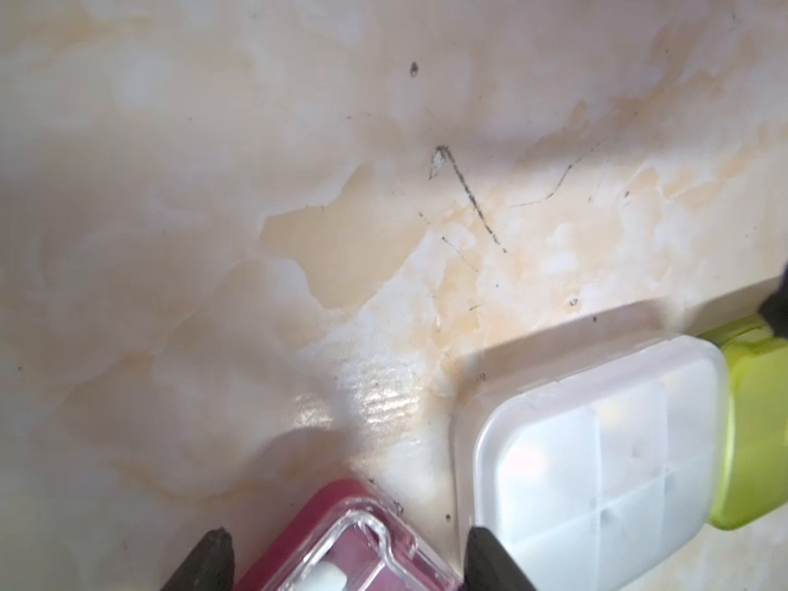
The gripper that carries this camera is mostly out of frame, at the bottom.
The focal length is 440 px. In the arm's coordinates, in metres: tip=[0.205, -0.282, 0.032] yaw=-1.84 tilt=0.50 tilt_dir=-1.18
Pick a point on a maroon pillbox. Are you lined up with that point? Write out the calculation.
Maroon pillbox: pixel (294, 530)
Going straight down, the gripper lands at: (326, 540)
Error right in the picture: about -0.005 m
Error up in the picture: about 0.000 m
Picture right, in the arm's axes = (cos(yaw), sin(yaw)) = (cos(-1.84), sin(-1.84)) = (-0.266, -0.964)
Picture up, in the arm's axes = (-sin(yaw), cos(yaw)) = (0.964, -0.266)
Move = error right * picture right + error up * picture up = -0.005 * (-0.266, -0.964) + 0.000 * (0.964, -0.266) = (0.001, 0.005) m
New position = tip + move = (0.205, -0.282) + (0.001, 0.005) = (0.206, -0.277) m
Distance to move = sqrt(0.001^2 + 0.005^2) = 0.005 m
Lined up (within 0.02 m)? 0.005 < 0.02, so yes
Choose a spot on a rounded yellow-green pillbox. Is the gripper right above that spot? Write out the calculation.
Rounded yellow-green pillbox: pixel (768, 456)
Going straight down, the gripper lands at: (326, 540)
Error right in the picture: about 0.170 m
Error up in the picture: about -0.009 m, ignoring height (the point only appears above the landing spot because of the viewpoint)
Picture right, in the arm's axes = (cos(yaw), sin(yaw)) = (cos(-1.84), sin(-1.84)) = (-0.266, -0.964)
Picture up, in the arm's axes = (-sin(yaw), cos(yaw)) = (0.964, -0.266)
Move = error right * picture right + error up * picture up = 0.170 * (-0.266, -0.964) + (-0.009) * (0.964, -0.266) = (-0.054, -0.161) m
New position = tip + move = (0.205, -0.282) + (-0.054, -0.161) = (0.151, -0.443) m
Distance to move = sqrt((-0.054)^2 + (-0.161)^2) = 0.170 m
Lined up (within 0.02 m)? 0.170 >= 0.02, so no
